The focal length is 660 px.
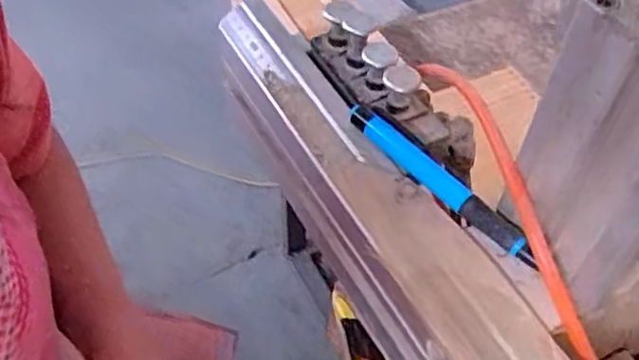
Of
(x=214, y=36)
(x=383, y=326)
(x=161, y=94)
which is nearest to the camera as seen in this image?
(x=383, y=326)

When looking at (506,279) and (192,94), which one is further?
(192,94)

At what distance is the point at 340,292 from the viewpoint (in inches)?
14.94

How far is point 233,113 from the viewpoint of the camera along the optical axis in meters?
2.00

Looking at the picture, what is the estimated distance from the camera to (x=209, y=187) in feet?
5.69

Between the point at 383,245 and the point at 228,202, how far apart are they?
1.43 metres

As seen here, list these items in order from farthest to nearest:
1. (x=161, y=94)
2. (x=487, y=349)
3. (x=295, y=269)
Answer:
(x=161, y=94)
(x=295, y=269)
(x=487, y=349)

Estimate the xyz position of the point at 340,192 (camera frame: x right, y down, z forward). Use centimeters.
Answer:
(1.1, 0.6, 32.6)

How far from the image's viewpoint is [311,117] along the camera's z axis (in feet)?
1.16

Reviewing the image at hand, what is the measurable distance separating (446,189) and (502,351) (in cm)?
8.0

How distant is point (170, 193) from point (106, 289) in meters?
1.32

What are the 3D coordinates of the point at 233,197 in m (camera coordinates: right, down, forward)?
(-0.222, 0.045, 1.708)

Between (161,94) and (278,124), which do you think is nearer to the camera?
(278,124)

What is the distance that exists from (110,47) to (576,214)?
2.17 m

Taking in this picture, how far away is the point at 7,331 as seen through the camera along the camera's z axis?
26.2cm

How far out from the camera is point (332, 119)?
34.5cm

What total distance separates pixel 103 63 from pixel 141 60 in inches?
5.94

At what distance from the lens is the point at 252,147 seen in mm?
1809

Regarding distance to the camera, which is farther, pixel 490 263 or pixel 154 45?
pixel 154 45

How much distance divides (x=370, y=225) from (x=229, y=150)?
1.68 meters

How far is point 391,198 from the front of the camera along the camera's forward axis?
0.31 metres

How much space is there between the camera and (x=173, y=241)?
5.565ft

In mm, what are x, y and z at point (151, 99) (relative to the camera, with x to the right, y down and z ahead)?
(-569, -271, 2229)
